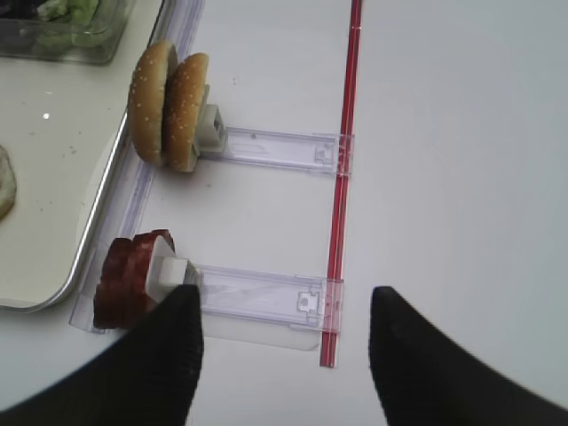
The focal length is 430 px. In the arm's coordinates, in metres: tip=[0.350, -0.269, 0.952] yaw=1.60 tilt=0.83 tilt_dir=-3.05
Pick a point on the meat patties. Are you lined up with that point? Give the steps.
Meat patties: at (129, 279)
Spot straight below the gripper: (300, 372)
Gap right in the picture: about -0.103 m
Gap up in the picture: about 0.049 m
Picture right, in the arm's axes = (cos(yaw), sin(yaw)) = (cos(1.60), sin(1.60)) = (-0.029, 1.000)
Picture up, in the arm's axes = (-sin(yaw), cos(yaw)) = (-1.000, -0.029)
Move = gap right * picture right + gap up * picture up = -0.103 * (-0.029, 1.000) + 0.049 * (-1.000, -0.029) = (-0.046, -0.104) m
Target = tip + move = (0.350, -0.269) + (-0.046, -0.104) = (0.304, -0.373) m
Distance to move = sqrt((-0.046)^2 + (-0.104)^2) = 0.114 m
Lined up (within 0.02 m)? 0.114 >= 0.02, so no
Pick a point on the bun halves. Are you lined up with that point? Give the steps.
Bun halves: at (169, 98)
Spot straight below the gripper: (300, 372)
Gap right in the picture: about -0.092 m
Gap up in the picture: about 0.180 m
Picture right, in the arm's axes = (cos(yaw), sin(yaw)) = (cos(1.60), sin(1.60)) = (-0.029, 1.000)
Picture up, in the arm's axes = (-sin(yaw), cos(yaw)) = (-1.000, -0.029)
Move = gap right * picture right + gap up * picture up = -0.092 * (-0.029, 1.000) + 0.180 * (-1.000, -0.029) = (-0.177, -0.097) m
Target = tip + move = (0.350, -0.269) + (-0.177, -0.097) = (0.173, -0.366) m
Distance to move = sqrt((-0.177)^2 + (-0.097)^2) = 0.202 m
Lined up (within 0.02 m)? 0.202 >= 0.02, so no
